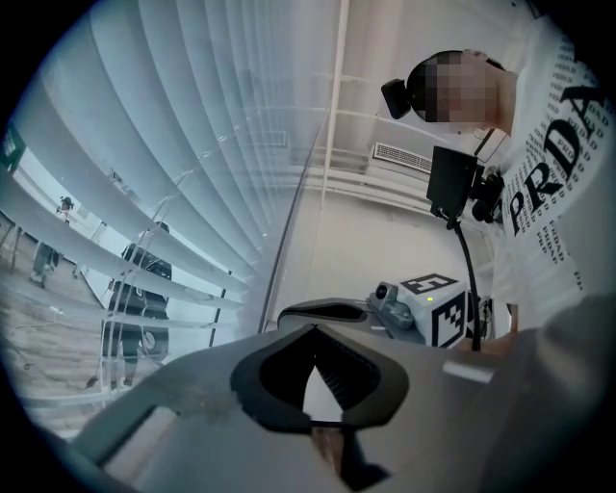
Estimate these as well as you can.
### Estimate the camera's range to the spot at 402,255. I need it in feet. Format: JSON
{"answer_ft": 5.8}

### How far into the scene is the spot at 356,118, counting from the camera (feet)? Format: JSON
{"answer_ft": 4.2}

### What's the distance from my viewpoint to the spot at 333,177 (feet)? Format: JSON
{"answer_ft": 5.2}

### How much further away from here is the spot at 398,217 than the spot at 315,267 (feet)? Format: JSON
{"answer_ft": 1.2}

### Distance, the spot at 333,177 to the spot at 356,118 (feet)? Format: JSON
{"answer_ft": 2.5}

